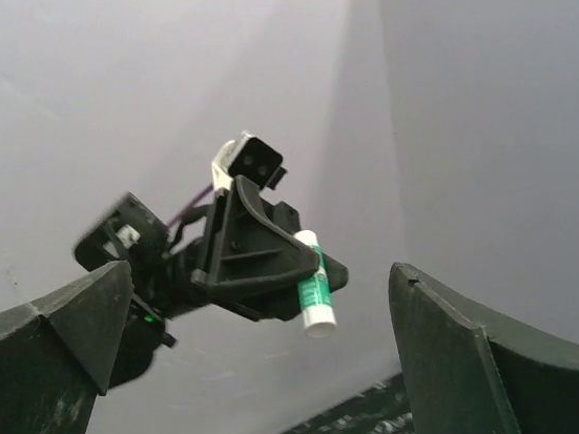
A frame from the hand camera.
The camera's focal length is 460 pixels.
In camera coordinates, the spot at pixel (336, 40) has a depth of 83.9 cm.
Compared with the spot at pixel (192, 40), the spot at pixel (425, 264) is farther from the lens by 25.1 cm.
Taking depth into account, the spot at pixel (101, 50) and the spot at pixel (548, 217) are 72.1 cm apart.
